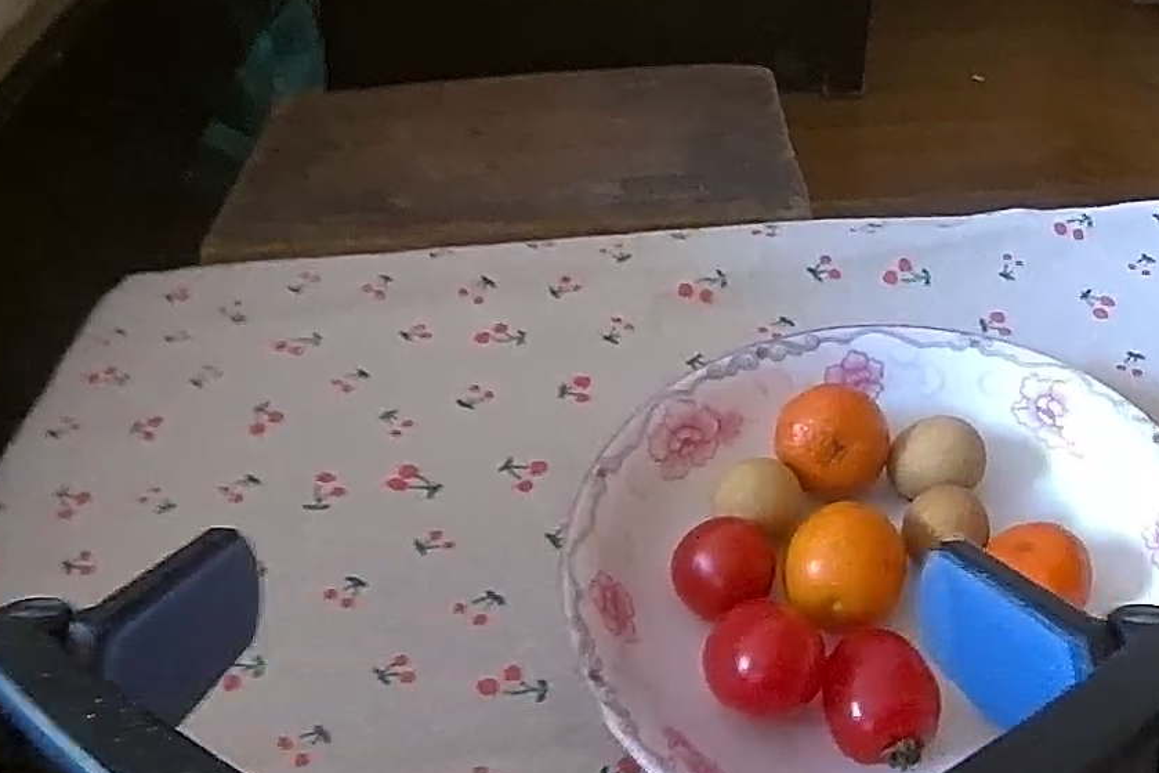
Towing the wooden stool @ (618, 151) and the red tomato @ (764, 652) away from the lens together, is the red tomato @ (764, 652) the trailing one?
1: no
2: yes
2
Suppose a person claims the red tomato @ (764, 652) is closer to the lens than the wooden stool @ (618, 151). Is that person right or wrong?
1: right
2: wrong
1
